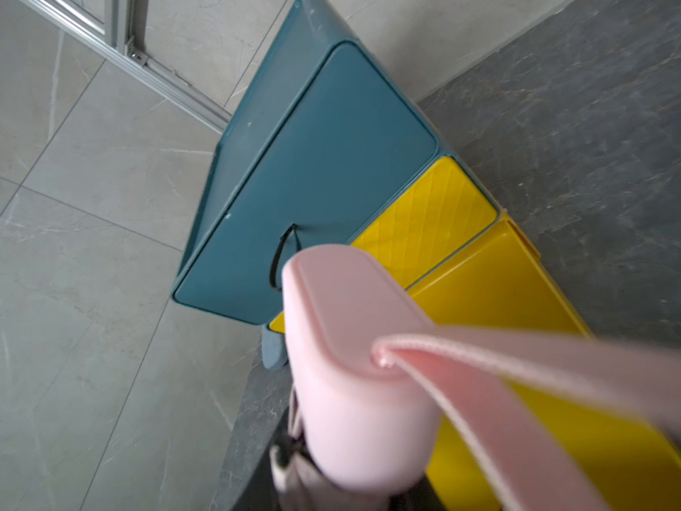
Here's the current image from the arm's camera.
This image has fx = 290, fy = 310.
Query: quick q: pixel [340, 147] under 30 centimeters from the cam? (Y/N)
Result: Y
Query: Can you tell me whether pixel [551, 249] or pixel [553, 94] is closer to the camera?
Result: Pixel [551, 249] is nearer the lens.
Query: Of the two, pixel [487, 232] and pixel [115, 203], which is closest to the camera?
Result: That's pixel [487, 232].
